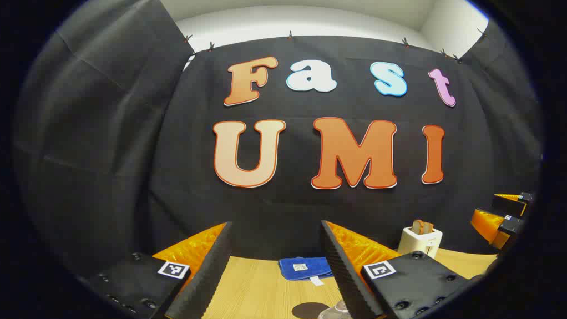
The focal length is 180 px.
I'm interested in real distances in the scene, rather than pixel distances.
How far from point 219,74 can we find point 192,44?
0.623 metres

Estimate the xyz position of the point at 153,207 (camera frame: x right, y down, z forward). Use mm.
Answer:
(-605, 270, 645)

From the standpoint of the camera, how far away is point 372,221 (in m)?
0.605

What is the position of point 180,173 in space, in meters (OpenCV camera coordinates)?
(-0.444, 0.076, 0.677)

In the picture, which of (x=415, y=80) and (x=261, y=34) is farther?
(x=261, y=34)

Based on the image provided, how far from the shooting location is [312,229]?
2.053 ft

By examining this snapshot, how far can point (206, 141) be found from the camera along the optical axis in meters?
0.708

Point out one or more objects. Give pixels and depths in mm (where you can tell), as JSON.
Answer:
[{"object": "dark round coaster", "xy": [309, 310]}, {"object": "blue cloth", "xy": [304, 267], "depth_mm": 563}, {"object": "wooden bench", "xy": [254, 300]}, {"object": "small white toaster", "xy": [420, 239]}]

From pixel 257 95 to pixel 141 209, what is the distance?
81.8cm

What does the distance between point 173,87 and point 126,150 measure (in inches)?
20.18

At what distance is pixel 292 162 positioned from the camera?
2.134ft

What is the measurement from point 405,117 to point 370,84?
0.784 ft

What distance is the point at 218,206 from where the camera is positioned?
0.638m

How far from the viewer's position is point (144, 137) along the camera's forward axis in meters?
0.629

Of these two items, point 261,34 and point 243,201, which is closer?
point 243,201

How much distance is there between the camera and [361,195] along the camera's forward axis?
0.626 m

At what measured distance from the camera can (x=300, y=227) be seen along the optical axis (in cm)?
62.5
